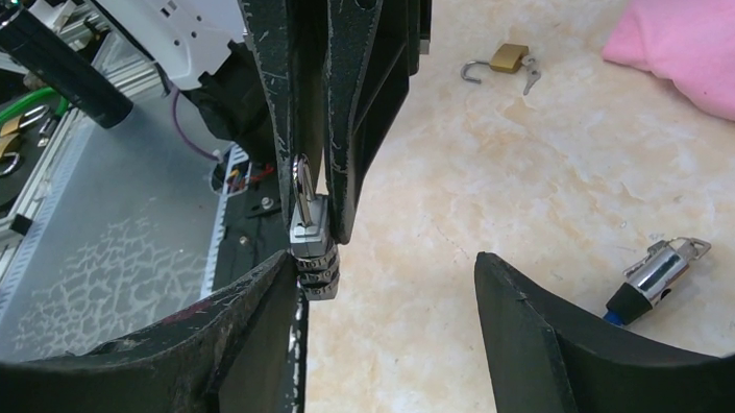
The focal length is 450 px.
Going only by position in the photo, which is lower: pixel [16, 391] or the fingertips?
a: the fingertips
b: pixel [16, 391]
b
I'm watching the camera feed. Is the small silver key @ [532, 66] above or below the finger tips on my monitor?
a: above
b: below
a
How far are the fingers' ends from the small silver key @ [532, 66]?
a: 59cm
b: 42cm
b
